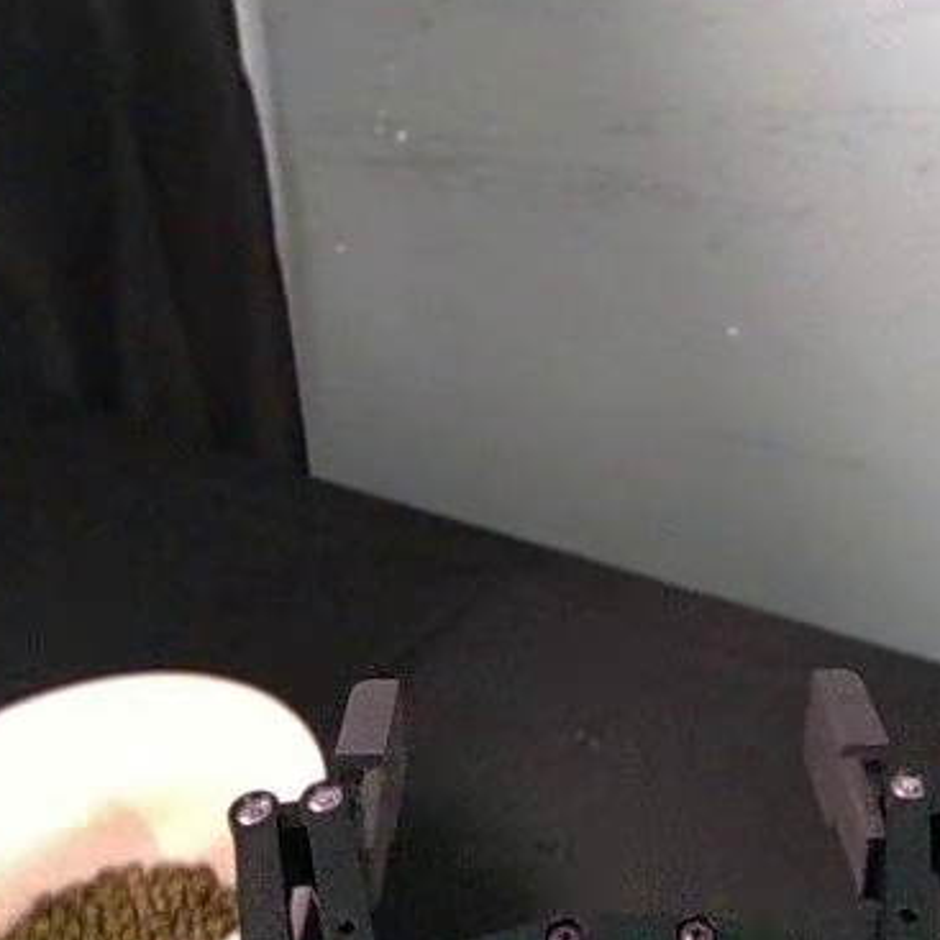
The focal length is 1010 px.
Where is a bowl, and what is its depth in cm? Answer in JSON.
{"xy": [72, 782], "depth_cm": 32.5}
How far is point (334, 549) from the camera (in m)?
0.56
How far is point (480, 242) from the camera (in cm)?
90.1
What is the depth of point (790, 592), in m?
0.84
